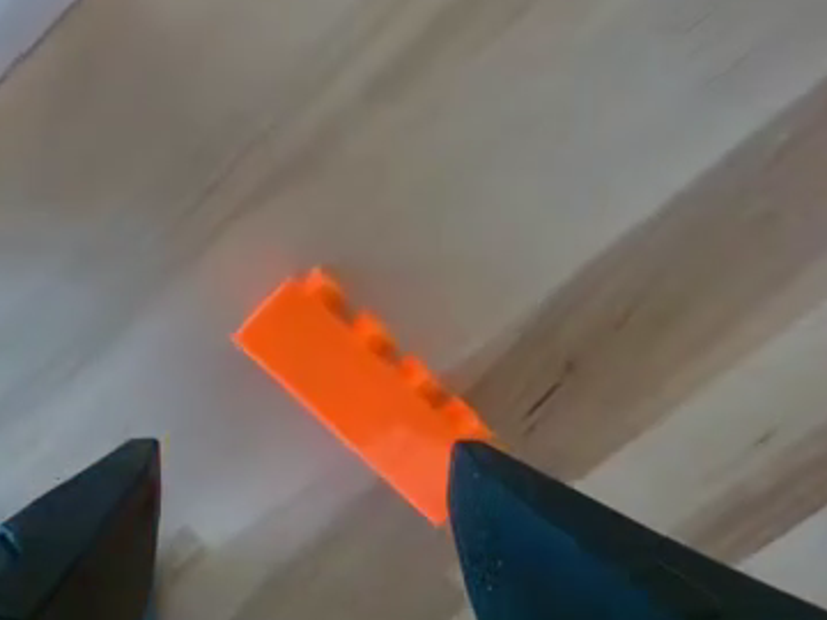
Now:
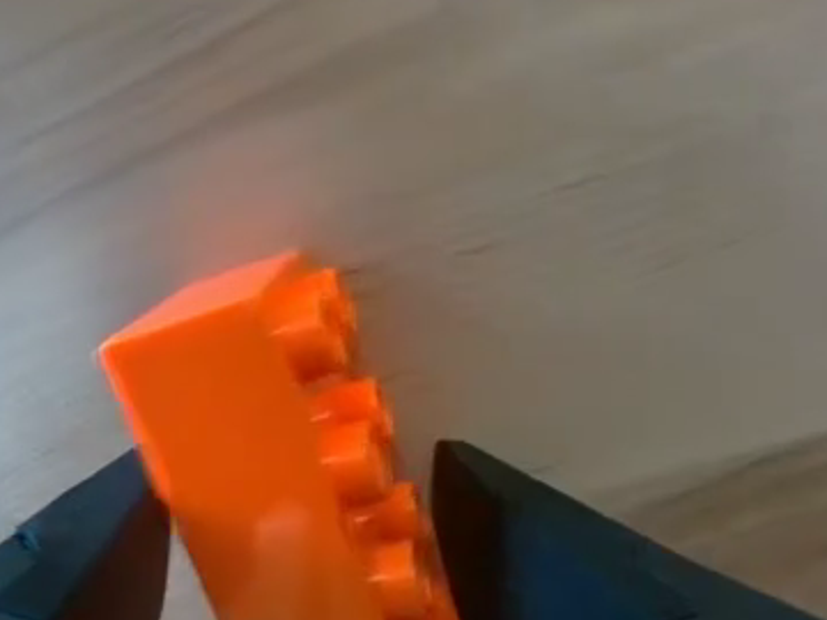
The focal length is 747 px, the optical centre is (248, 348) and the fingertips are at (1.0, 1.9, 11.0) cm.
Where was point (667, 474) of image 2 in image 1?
[517, 321]
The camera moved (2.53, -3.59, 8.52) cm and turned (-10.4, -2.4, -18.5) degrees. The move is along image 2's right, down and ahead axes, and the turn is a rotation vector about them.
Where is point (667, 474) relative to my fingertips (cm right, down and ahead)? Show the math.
Same point in image 1: (517, 321)
Lens distortion: small
Without the rotation = (517, 321) rotated by (10.4, 2.4, 18.5) degrees = (573, 279)
Disparity in y = 279 - 474 = -195 px
Pixels from centre = 279 - 348 = -69 px
Depth = (focal length * move down - pixels from centre * move ahead) / disparity = (747 * (-3.59) - (-69) * 8.52) / (-195) = (-2681.73 - (-587.88)) / (-195) = -2093.85 / (-195) = 10.7 cm
Right of the camera = (x - centre x) * depth / focal length = (667 - 248) * 10.7 / 747 = 6.0 cm
Down from the camera = (y - centre y) * depth / focal length = (474 - 348) * 10.7 / 747 = 1.8 cm
Offset = (right, down, depth) - fingertips = (6.0, 1.8, 10.7) - (1.0, 1.9, 11.0) = (5.0, -0.1, -0.3) cm
Between the fingers? no
